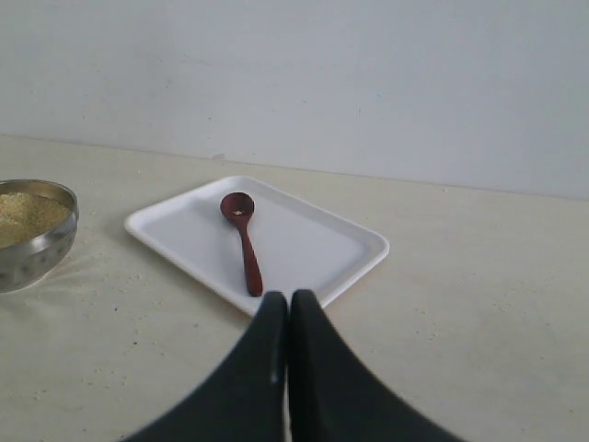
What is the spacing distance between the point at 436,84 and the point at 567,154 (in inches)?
8.01

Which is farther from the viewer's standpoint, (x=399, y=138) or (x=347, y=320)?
(x=399, y=138)

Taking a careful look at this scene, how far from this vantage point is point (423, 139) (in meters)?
0.642

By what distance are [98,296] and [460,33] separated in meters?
0.507

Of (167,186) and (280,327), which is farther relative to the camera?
(167,186)

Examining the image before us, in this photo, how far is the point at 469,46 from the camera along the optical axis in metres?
0.571

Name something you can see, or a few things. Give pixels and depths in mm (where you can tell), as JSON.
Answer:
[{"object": "bowl", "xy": [32, 235]}, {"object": "spoon", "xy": [244, 241], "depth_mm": 494}]

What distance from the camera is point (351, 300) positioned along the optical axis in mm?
434

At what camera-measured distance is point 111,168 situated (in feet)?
2.189

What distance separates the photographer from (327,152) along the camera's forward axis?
2.223 ft

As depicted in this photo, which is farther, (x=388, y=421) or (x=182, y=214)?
(x=182, y=214)

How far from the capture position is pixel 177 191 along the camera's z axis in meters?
0.615

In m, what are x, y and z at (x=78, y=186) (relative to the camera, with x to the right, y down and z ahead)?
(-0.286, -0.021, 0.613)

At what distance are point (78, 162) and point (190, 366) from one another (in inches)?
17.46

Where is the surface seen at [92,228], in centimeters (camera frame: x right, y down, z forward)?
(-22.9, 3.1, 52.3)

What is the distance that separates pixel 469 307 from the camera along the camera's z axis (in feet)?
1.426

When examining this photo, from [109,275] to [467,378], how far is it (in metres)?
0.336

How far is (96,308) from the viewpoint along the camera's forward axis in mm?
410
